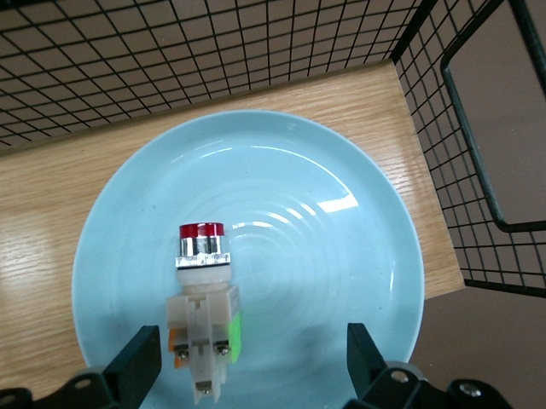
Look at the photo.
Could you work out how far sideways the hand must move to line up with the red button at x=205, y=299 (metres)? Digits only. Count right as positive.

-0.023

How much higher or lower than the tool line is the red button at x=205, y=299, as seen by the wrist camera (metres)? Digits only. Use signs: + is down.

-0.020

